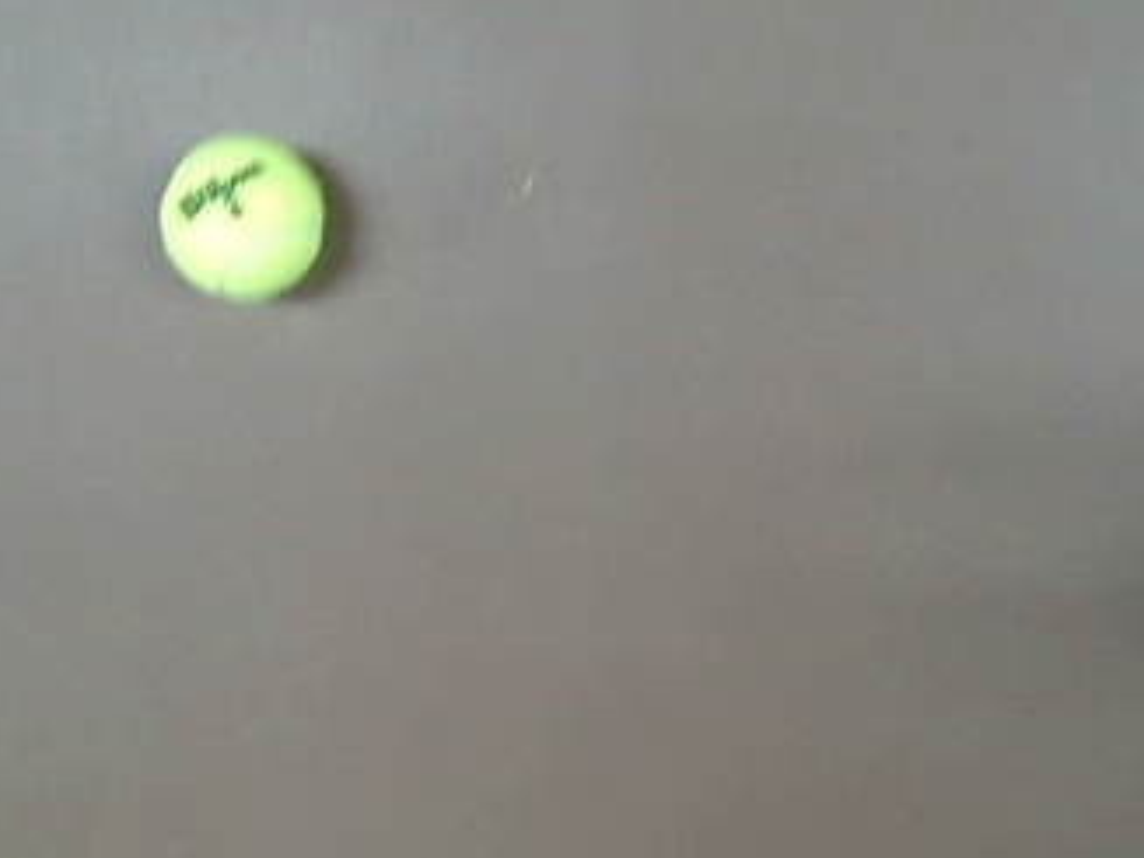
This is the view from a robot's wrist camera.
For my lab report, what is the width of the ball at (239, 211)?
about 6.9 cm
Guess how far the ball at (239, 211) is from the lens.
about 56.0 cm
